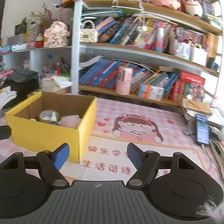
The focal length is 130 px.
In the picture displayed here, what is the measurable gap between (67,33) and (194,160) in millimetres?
938

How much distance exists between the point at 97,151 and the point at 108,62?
592 mm

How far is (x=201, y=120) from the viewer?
1.702 feet

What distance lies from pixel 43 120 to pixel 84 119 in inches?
8.01

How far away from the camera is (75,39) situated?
25.72 inches

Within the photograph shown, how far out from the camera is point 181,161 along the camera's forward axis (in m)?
0.08

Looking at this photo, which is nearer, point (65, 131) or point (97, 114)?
point (65, 131)

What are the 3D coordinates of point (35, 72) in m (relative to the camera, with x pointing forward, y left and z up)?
(0.823, 0.580, 0.314)

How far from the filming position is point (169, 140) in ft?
1.57

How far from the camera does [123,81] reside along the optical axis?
2.379 ft

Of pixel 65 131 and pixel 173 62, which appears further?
pixel 173 62

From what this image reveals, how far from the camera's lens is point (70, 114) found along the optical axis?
495 mm

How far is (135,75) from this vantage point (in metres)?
0.78

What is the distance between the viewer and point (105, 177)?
0.30 metres

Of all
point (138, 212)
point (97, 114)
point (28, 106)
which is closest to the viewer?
point (138, 212)

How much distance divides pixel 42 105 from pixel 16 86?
0.46m

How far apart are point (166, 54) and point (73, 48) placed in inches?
21.58

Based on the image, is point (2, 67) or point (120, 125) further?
point (2, 67)

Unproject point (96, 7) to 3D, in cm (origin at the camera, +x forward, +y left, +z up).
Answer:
(64.3, 7.6, 69.6)

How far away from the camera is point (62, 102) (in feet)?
1.57

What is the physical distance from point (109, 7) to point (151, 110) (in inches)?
27.85

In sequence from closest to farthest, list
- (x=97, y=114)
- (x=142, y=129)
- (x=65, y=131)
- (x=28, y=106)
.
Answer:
(x=65, y=131), (x=28, y=106), (x=142, y=129), (x=97, y=114)

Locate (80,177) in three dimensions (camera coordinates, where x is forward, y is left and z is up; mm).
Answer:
(289, 77, -166)
